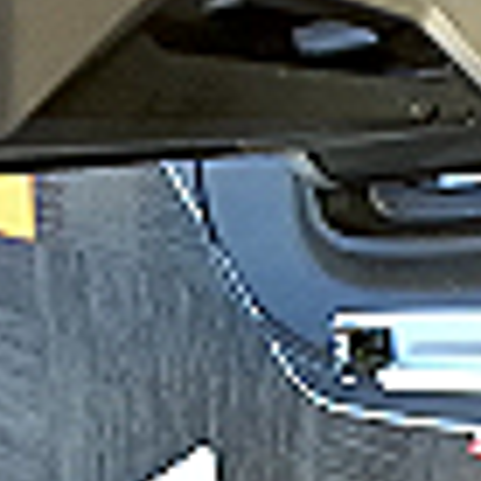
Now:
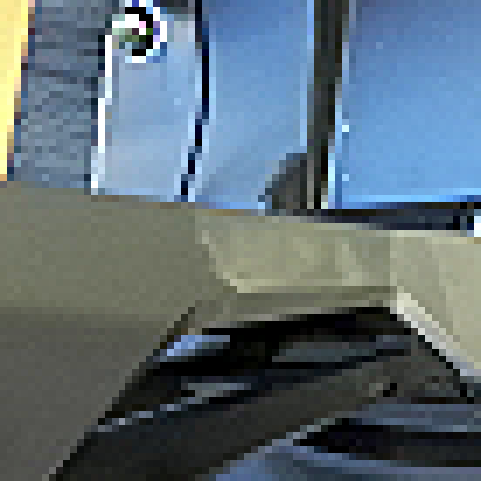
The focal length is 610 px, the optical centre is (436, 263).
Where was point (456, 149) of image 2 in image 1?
out of view
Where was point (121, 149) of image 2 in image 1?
out of view
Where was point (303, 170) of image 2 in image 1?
out of view
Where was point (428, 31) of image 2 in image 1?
out of view
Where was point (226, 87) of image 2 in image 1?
out of view
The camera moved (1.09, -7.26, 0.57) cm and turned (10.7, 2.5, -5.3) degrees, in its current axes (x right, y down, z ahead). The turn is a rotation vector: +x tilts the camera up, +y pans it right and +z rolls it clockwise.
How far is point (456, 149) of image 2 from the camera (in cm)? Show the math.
Same point in image 1: out of view, so can't triangulate
Estimated depth ≈ 46.7 cm
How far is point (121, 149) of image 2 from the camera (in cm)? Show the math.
Same point in image 1: out of view, so can't triangulate
Estimated depth ≈ 55.2 cm
